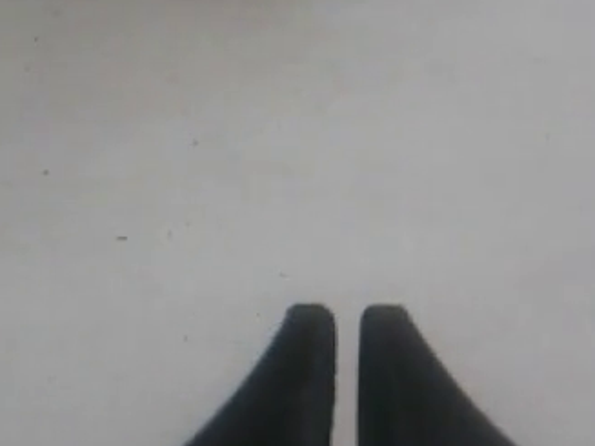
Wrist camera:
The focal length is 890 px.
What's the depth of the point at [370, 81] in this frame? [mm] Depth: 397 mm.
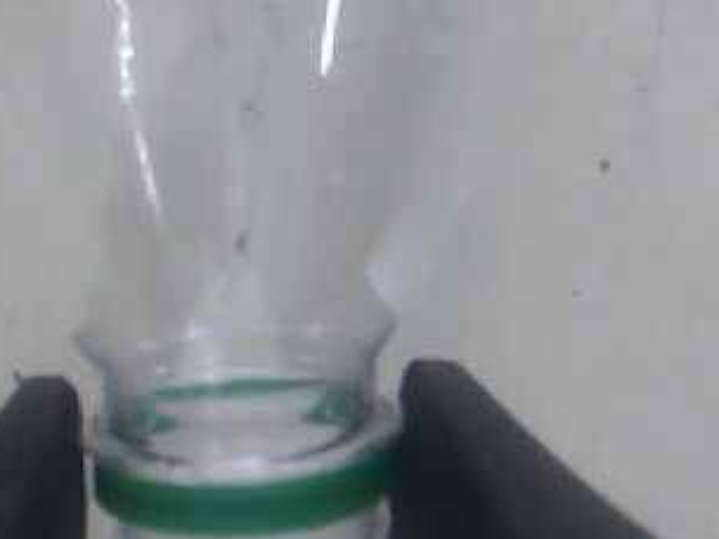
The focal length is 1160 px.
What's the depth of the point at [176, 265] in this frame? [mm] Depth: 133 mm.
